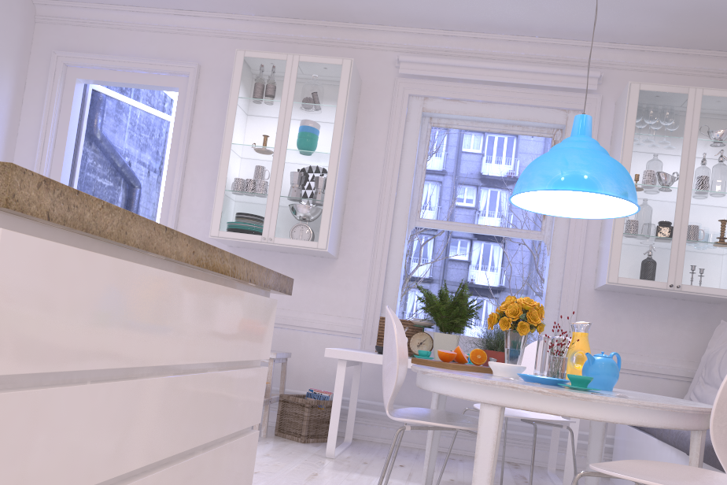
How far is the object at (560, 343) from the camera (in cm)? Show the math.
Edges: (561, 316), (554, 377)
Physical span: about 24.1 cm
Apparent span = sqrt((561 - 554)^2 + (377 - 316)^2) = 61 px
Focal length: about 700 px
Depth = focal length * physical span / apparent span = 700 * 24.1 / 61 = 276.6 cm
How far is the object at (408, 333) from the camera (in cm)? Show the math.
Edges: (378, 325), (424, 331)
Physical span: about 30.4 cm
Apparent span = sqrt((424 - 378)^2 + (331 - 325)^2) = 46 px
Depth = focal length * physical span / apparent span = 700 * 30.4 / 46 = 462.6 cm
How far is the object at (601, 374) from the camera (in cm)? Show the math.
Edges: (581, 370), (620, 370)
Physical span: about 14.9 cm
Apparent span = 620 - 581 = 39 px
Depth = focal length * physical span / apparent span = 700 * 14.9 / 39 = 267.4 cm
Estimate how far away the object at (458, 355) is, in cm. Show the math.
Edges: (437, 352), (487, 358)
Physical span: about 21.3 cm
Apparent span = sqrt((487 - 437)^2 + (358 - 352)^2) = 50 px
Depth = focal length * physical span / apparent span = 700 * 21.3 / 50 = 298.2 cm
